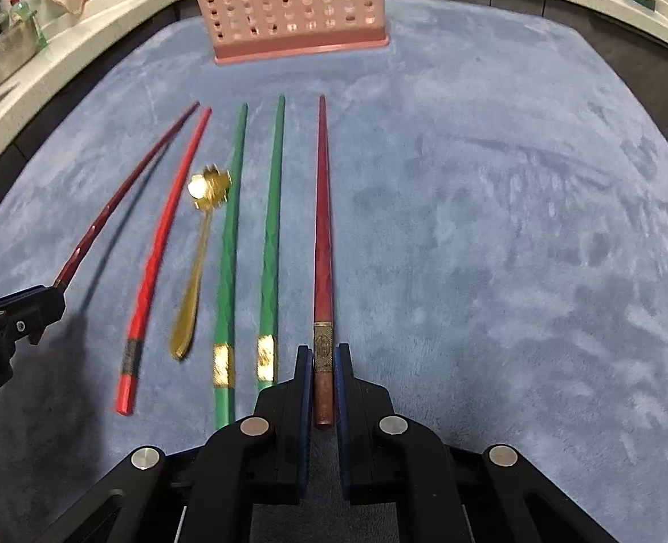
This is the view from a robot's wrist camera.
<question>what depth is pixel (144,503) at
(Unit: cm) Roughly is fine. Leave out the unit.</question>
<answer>5</answer>
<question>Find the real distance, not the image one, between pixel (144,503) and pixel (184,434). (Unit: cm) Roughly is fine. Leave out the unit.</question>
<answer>10</answer>
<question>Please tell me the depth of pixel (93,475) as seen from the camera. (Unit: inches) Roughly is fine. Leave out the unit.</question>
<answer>5</answer>
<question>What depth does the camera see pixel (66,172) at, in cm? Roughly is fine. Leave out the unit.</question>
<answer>26</answer>
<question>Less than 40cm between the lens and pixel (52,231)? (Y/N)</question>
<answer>Y.</answer>
